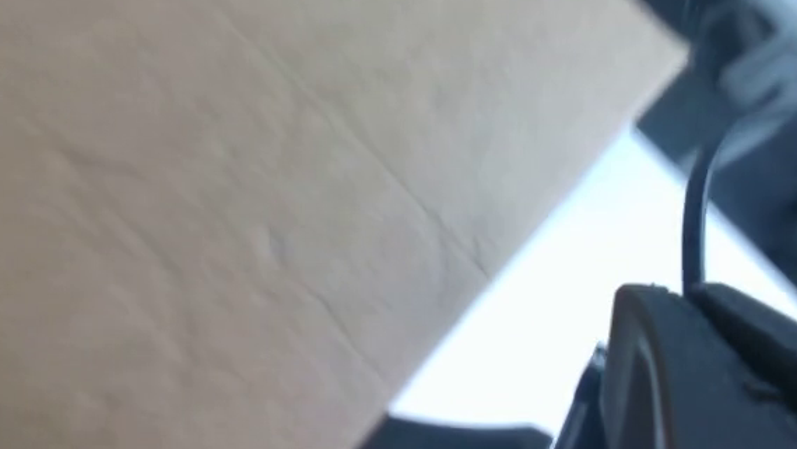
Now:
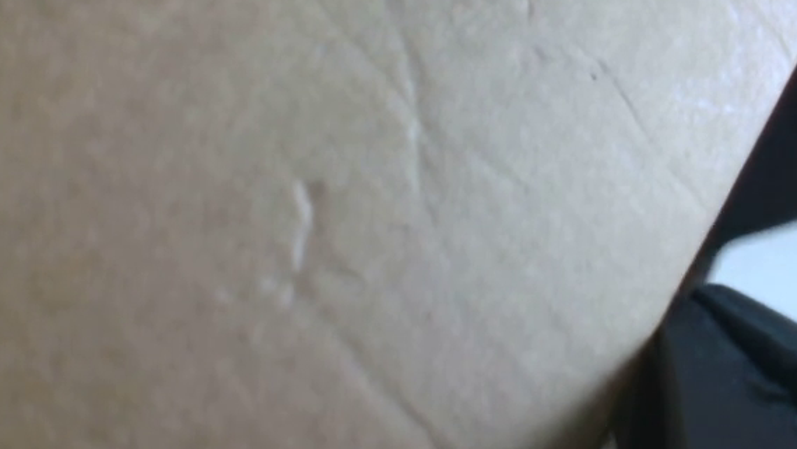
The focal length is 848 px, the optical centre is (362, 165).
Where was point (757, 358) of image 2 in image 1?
on the gripper
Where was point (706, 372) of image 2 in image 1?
on the gripper
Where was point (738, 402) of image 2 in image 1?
on the gripper
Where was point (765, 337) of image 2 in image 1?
on the gripper
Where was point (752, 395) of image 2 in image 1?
on the gripper
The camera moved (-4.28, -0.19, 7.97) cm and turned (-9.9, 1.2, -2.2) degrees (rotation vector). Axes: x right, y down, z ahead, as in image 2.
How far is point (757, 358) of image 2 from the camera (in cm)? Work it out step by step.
In image 1: it moves with the camera, so can't triangulate
Depth ≈ 9.3 cm
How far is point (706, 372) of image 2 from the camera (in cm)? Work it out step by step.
In image 1: it moves with the camera, so can't triangulate
Depth ≈ 9.0 cm
